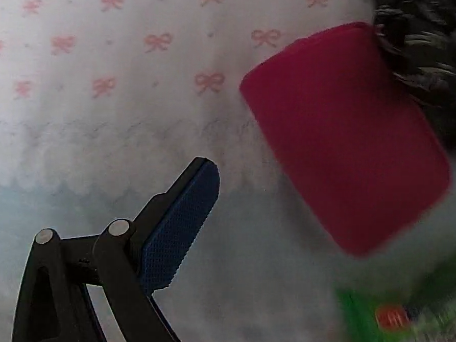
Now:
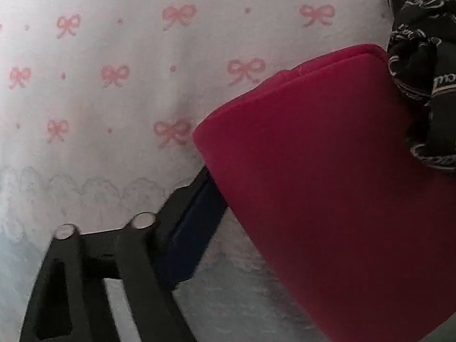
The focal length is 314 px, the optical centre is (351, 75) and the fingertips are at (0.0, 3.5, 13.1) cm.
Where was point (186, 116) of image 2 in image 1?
[221, 70]
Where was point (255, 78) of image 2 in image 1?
[272, 43]
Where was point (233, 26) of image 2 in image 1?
[255, 5]
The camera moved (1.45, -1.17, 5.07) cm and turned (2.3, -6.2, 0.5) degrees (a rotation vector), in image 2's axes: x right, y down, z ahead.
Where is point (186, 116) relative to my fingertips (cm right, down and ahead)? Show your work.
Match in image 1: (221, 70)
Lens distortion: too large to triangulate
Depth ≈ 11.3 cm
Right of the camera ≈ -6.6 cm
Down from the camera ≈ 1.6 cm
From the fingertips = (right, down, depth) - fingertips = (-6.6, 1.6, 11.3) - (0.0, 3.5, 13.1) = (-6.6, -1.9, -1.8) cm
Would closing now pinch that exact spot? no
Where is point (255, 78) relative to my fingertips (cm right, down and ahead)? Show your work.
Match in image 1: (272, 43)
Lens distortion: small
With the camera's turn undone = (272, 43) rotated by (-2.3, 6.2, -0.5) degrees = (307, 57)
Disparity in x = 307 - 255 = 52 px
Pixels from centre = 307 - 351 = -44 px
Depth = (focal length * move right - pixels from centre * move ahead) / disparity = (314 * 1.45 - (-44) * 5.07) / 52 = (455.3 - (-223.08)) / 52 = 678.38 / 52 = 13.0 cm
Right of the camera = (x - centre x) * depth / focal length = (255 - 351) * 13.0 / 314 = -4.0 cm
Down from the camera = (y - centre y) * depth / focal length = (78 - 75) * 13.0 / 314 = 0.1 cm
From the fingertips = (right, down, depth) - fingertips = (-4.0, 0.1, 13.0) - (0.0, 3.5, 13.1) = (-4.0, -3.4, -0.1) cm
Would closing now pinch that exact spot? no
